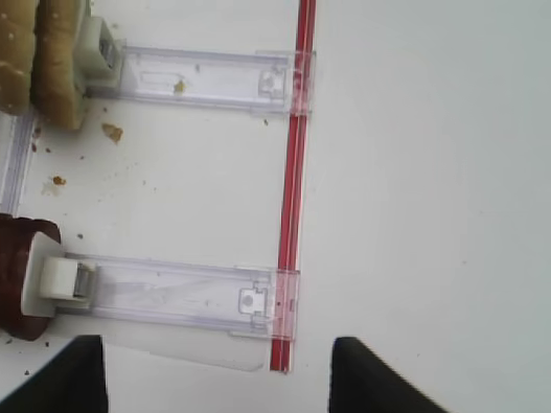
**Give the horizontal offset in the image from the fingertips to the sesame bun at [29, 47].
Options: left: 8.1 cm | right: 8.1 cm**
left: 8.1 cm

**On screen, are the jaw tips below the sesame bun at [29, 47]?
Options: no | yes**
yes

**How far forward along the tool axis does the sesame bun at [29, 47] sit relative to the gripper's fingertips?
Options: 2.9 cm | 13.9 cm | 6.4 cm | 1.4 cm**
13.9 cm

